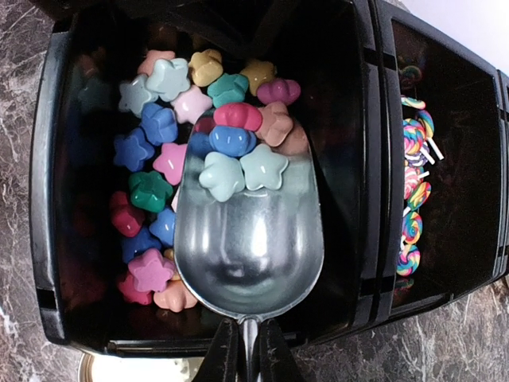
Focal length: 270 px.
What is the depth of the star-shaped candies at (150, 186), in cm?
13.8
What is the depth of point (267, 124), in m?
0.131
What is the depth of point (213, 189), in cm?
12.4
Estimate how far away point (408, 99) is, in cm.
16.4
